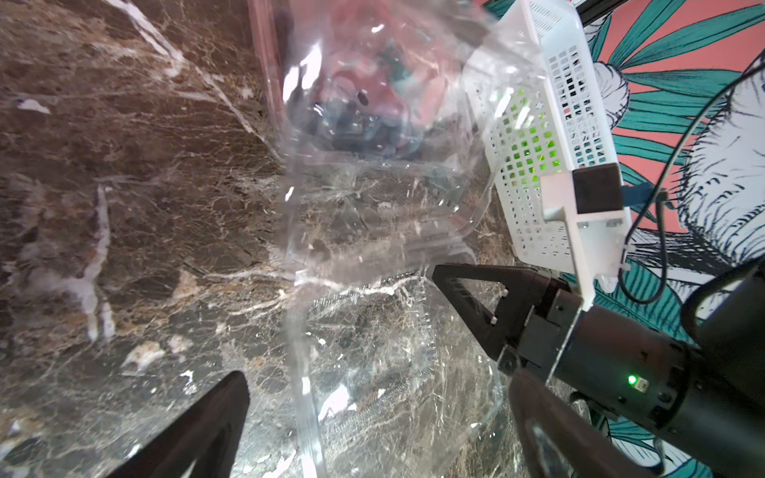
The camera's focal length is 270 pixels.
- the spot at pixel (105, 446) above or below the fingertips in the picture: Below.
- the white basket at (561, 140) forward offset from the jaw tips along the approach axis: 8.9 inches.
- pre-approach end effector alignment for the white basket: 7.6 inches to the right and 1.6 inches up.
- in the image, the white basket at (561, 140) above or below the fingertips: Above.
